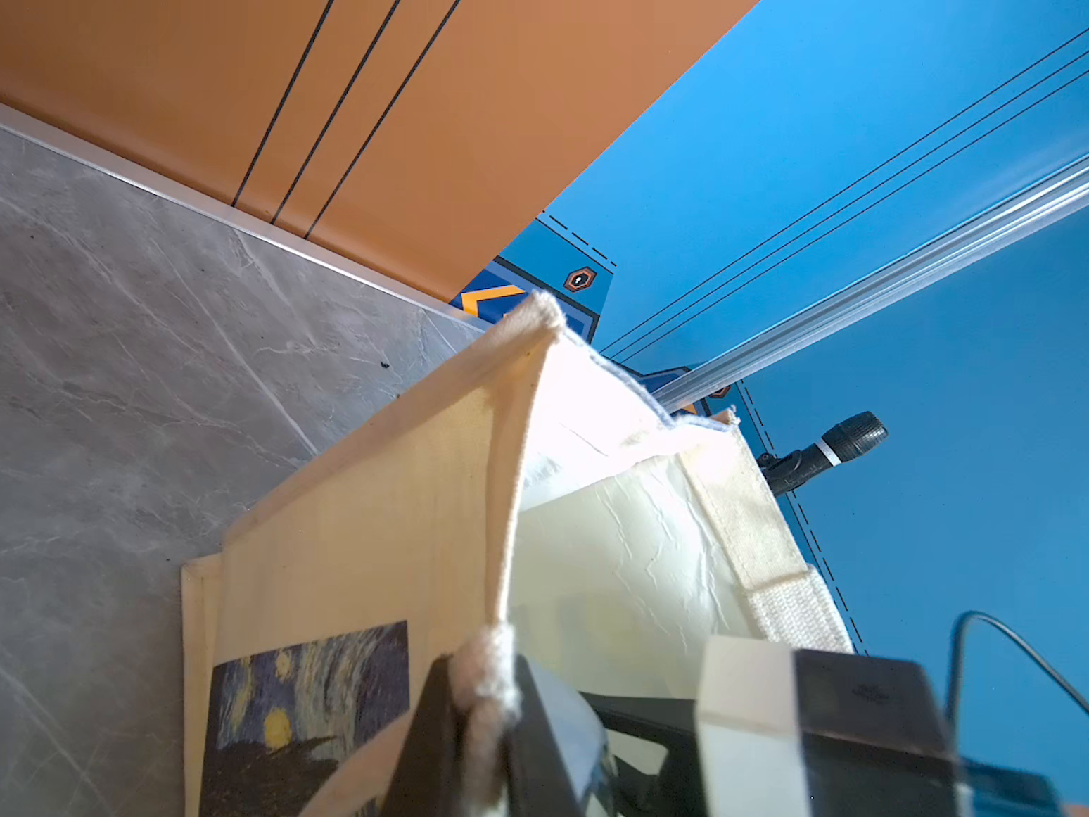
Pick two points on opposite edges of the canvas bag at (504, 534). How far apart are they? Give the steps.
Physical size: about 32.8 cm
Edge pixels: (183, 642), (749, 453)
Size in the image = sqrt((749 - 183)^2 + (642 - 453)^2) = 597 px
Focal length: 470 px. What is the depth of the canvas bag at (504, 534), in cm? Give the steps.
Distance = focal length * physical size / size in the image = 470 * 32.8 / 597 = 25.8 cm
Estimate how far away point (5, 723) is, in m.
0.220
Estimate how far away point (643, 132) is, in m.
0.506
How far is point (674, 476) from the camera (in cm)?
23.5
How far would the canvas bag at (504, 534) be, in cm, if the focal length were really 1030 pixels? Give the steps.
Distance = focal length * physical size / size in the image = 1030 * 32.8 / 597 = 56.6 cm
